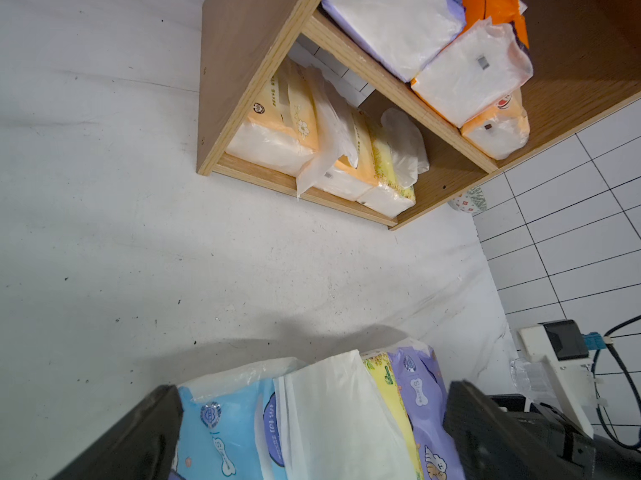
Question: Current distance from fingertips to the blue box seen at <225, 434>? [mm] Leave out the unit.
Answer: 116

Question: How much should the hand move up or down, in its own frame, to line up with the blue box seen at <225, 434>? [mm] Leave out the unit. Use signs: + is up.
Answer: -96

